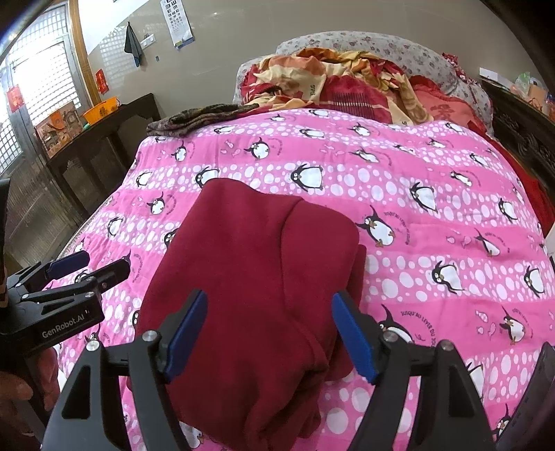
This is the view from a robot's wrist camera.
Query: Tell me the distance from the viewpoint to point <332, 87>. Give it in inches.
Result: Around 23.8 in.
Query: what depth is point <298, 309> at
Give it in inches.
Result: 5.9 in.
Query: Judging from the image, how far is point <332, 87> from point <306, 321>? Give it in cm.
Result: It's about 78.8 cm.
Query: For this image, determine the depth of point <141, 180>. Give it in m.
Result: It's 0.430 m away.
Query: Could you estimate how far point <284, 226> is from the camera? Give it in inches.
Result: About 7.8 in from the camera.
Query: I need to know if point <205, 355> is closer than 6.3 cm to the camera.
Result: No.
